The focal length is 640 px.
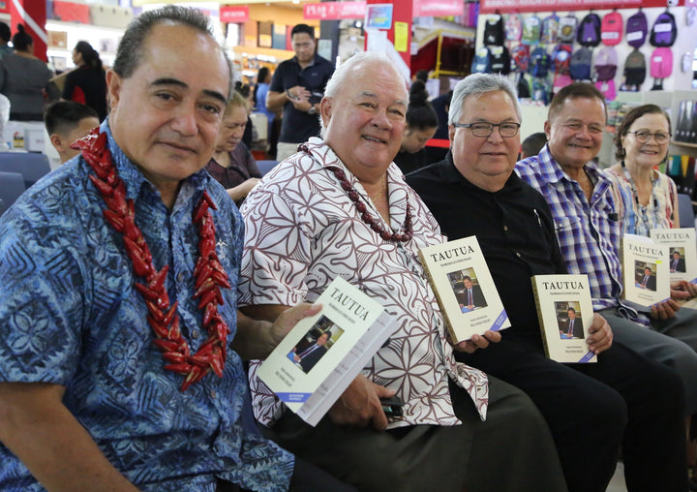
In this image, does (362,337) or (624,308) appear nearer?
(362,337)

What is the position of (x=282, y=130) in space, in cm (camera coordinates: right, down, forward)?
(-62, -108, 593)

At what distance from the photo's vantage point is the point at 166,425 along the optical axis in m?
1.24

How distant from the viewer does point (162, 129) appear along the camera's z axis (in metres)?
1.28

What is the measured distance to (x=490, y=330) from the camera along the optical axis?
2055 mm

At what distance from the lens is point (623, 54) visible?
9094mm

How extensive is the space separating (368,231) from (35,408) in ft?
3.63

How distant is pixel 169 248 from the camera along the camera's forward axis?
1.32m

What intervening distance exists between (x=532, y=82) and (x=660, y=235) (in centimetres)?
698

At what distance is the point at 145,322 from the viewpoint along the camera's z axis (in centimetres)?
124

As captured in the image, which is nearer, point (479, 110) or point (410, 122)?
point (479, 110)

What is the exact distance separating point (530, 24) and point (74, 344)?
9.65 meters

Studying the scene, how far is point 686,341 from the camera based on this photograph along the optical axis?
9.74ft

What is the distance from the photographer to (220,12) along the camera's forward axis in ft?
59.2

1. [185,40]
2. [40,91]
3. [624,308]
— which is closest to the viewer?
[185,40]

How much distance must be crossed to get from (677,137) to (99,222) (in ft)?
22.1

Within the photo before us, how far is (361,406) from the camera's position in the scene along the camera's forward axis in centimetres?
167

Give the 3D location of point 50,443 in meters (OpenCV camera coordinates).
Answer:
(-0.50, 0.33, 1.07)

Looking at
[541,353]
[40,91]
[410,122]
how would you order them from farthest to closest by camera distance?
[40,91], [410,122], [541,353]

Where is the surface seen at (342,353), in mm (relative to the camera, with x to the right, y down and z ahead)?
(-14, 241, 1419)

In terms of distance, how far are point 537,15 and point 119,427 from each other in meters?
9.80

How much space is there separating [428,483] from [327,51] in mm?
8893

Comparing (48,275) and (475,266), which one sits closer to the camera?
(48,275)
